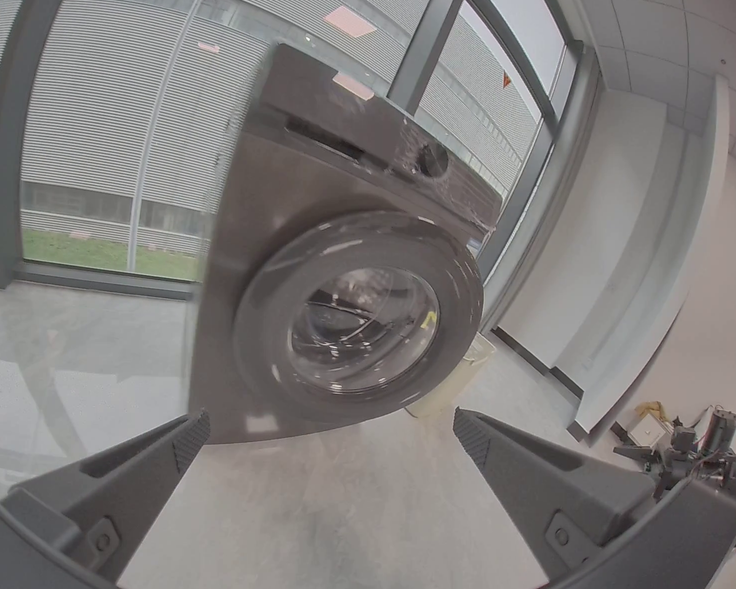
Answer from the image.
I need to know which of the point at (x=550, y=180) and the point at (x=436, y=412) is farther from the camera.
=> the point at (x=550, y=180)
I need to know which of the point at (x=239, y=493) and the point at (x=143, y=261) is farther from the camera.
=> the point at (x=143, y=261)
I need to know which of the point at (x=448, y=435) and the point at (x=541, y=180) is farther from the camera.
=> the point at (x=541, y=180)
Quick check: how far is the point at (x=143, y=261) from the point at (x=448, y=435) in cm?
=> 148.8 cm
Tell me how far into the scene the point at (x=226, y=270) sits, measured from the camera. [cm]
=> 33.2 cm
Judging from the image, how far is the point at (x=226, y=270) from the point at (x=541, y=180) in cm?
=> 246.6 cm
